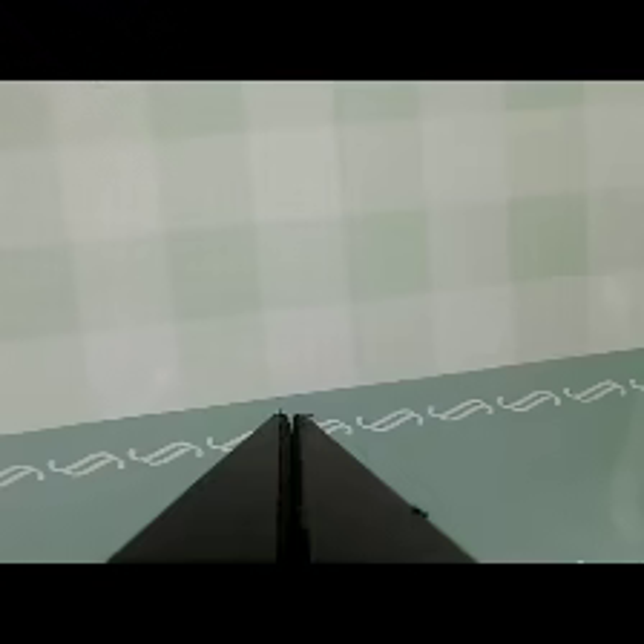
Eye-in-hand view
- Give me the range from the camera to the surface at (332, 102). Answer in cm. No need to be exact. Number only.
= 30
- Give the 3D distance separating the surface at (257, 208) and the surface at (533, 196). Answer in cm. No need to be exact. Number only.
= 13
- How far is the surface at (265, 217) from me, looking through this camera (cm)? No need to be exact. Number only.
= 30
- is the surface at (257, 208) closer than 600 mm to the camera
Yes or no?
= Yes.
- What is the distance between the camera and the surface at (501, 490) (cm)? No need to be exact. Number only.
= 34
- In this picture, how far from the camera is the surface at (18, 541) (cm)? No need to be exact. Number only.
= 31
